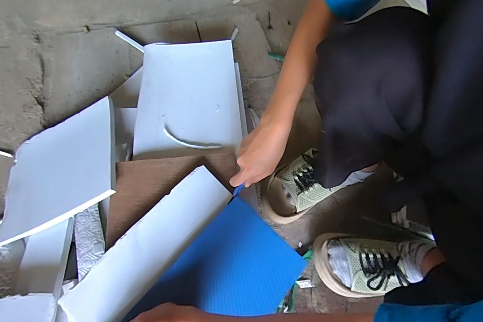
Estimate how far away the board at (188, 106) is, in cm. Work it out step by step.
Opposite edges: (188, 43), (188, 154)
Real span ≈ 24.6 cm
Apparent span = 154 − 43 = 111 px
Focal length ≈ 250 px
Distance = focal length × real span / apparent span = 250 × 24.6 / 111 = 55.4 cm
